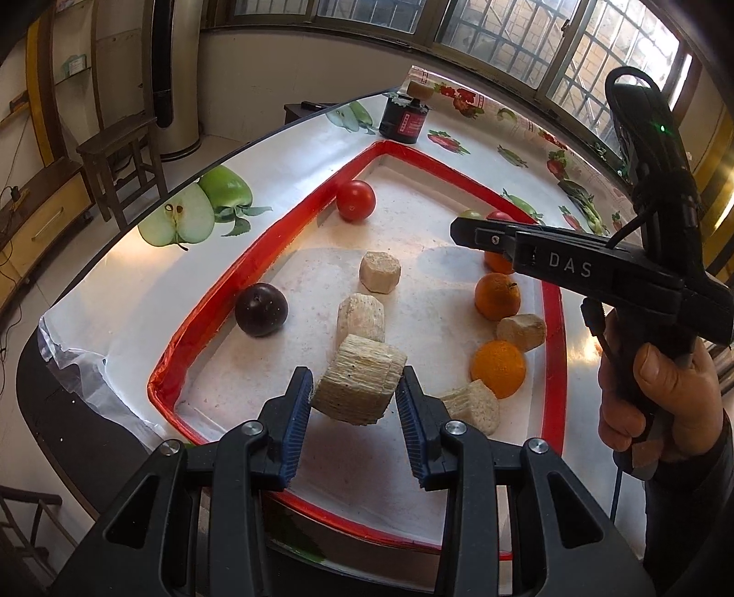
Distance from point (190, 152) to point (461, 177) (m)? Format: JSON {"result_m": 1.905}
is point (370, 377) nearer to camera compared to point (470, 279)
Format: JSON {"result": true}
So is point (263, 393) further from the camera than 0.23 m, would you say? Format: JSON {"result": false}
